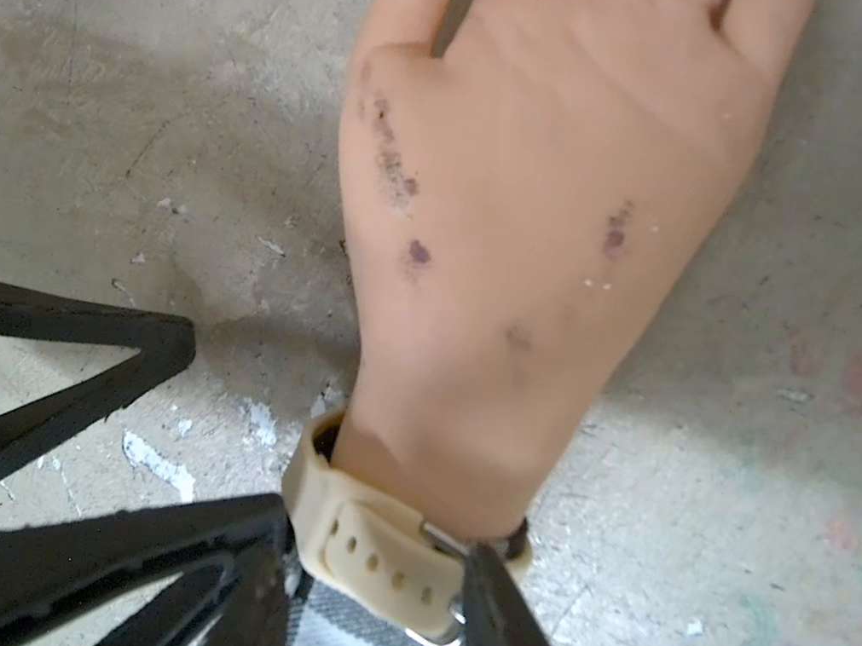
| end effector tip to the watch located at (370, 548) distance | 0.02m. |
